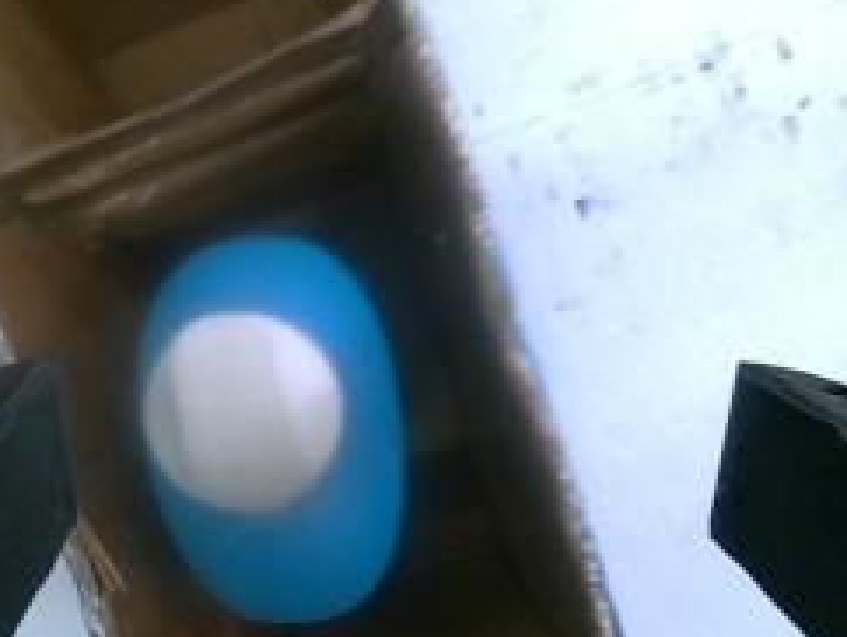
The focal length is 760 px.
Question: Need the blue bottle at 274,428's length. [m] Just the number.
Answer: 0.079

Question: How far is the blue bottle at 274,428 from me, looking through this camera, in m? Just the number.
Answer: 0.126

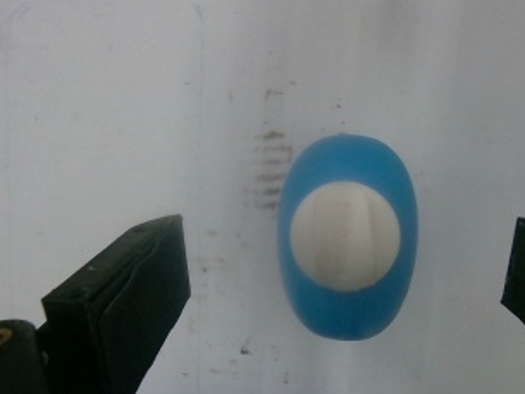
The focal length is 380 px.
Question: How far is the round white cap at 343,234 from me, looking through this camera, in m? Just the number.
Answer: 0.104

